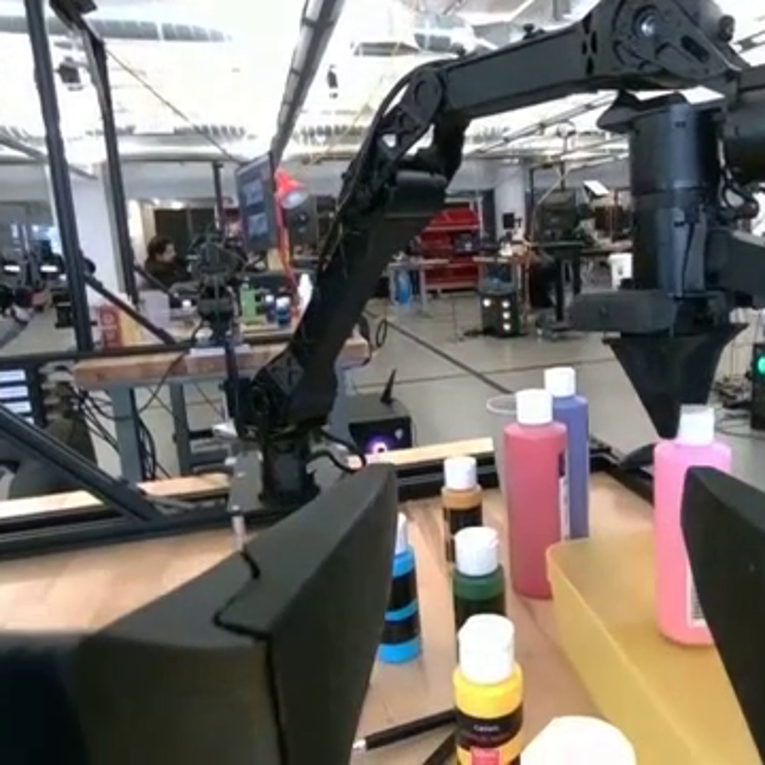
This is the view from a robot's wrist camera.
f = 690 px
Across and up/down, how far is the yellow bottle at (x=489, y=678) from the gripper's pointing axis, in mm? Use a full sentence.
The gripper should go 8 mm to the left and 192 mm down.
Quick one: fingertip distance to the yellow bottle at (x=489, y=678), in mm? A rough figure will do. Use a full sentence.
The straight-line distance between the gripper tips and the yellow bottle at (x=489, y=678) is 249 mm.
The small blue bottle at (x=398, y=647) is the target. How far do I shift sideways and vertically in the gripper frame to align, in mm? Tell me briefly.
It's 69 mm to the left and 281 mm down.
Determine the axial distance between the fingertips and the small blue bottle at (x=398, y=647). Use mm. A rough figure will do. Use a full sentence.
Measured along the approach axis, the fingertips are short of the small blue bottle at (x=398, y=647) by 279 mm.
